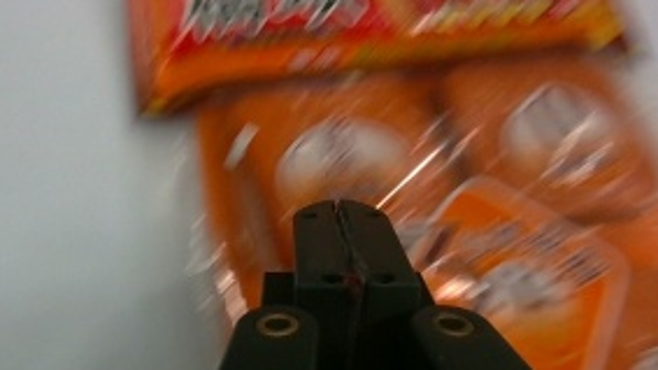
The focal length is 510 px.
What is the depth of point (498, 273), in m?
0.125
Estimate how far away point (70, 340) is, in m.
0.135
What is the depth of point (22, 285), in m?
0.142
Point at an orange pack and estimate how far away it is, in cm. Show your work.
Position in the image: (249, 15)
Edges: (131, 31), (621, 31)
Size in the image = 621 - 131 = 490 px
True size ~ 17.9 cm
Depth = focal length * true size / size in the image = 510 * 17.9 / 490 = 18.6 cm
